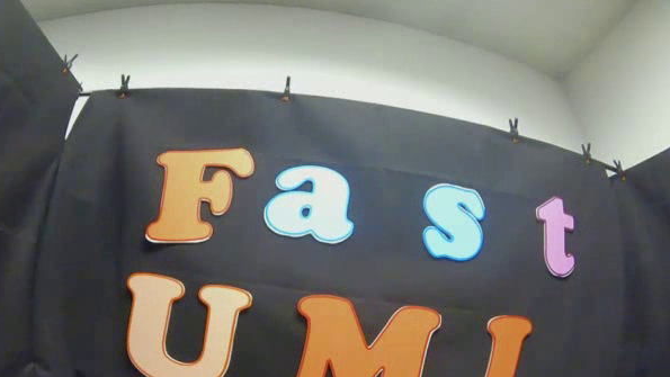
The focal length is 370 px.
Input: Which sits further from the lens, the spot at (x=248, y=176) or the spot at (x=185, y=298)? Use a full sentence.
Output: Looking at the spot at (x=185, y=298) and the spot at (x=248, y=176), the one further back is the spot at (x=248, y=176).
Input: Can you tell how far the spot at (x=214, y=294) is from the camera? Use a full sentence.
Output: Relative to the camera, the spot at (x=214, y=294) sits at a depth of 81.6 cm.
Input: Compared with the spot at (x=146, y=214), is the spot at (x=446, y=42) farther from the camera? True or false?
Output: True
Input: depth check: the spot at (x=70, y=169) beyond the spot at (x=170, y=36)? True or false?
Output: False
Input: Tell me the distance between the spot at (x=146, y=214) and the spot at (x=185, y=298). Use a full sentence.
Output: A string stretched from the spot at (x=146, y=214) to the spot at (x=185, y=298) would measure 31.2 cm.
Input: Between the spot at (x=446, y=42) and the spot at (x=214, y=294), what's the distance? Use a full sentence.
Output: In the real scene, the spot at (x=446, y=42) and the spot at (x=214, y=294) are separated by 292.2 cm, point to point.
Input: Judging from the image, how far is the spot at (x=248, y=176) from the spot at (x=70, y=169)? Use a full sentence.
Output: The vector from the spot at (x=248, y=176) to the spot at (x=70, y=169) has a length of 56.7 cm.
